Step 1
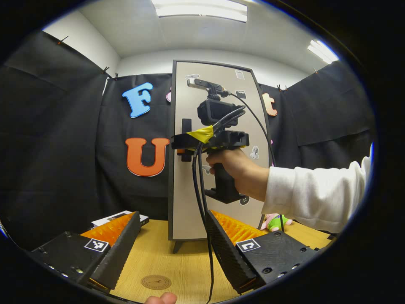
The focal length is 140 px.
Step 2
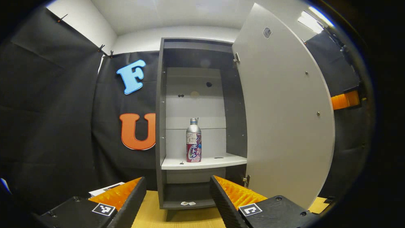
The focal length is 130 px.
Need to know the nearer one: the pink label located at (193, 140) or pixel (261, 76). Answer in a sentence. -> Pixel (261, 76) is nearer the lens.
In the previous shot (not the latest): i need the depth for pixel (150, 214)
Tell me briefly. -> Roughly 77.4 cm.
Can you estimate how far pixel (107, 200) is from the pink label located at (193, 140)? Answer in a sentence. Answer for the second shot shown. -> That's roughly 41.5 cm.
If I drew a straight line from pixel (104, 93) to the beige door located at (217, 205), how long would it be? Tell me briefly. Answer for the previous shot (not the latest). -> Estimated: 119.8 cm.
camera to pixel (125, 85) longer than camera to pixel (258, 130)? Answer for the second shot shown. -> yes
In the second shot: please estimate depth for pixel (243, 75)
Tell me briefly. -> Estimated at 51.9 cm.
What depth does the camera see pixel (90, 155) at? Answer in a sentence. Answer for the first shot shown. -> The camera is 66.5 cm from pixel (90, 155).
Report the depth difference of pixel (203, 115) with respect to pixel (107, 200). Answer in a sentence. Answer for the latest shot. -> Pixel (203, 115) is 65.9 cm farther back.
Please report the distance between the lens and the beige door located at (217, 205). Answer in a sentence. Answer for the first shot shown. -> It's roughly 44.7 cm from the lens.
